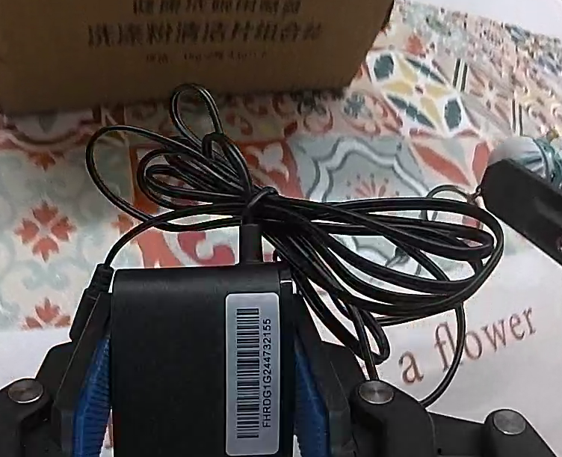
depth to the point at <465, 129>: 0.340 meters.
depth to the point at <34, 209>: 0.201 meters.
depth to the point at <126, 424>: 0.093 meters.
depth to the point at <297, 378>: 0.097 meters.
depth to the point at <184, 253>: 0.216 meters.
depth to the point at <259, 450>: 0.094 meters.
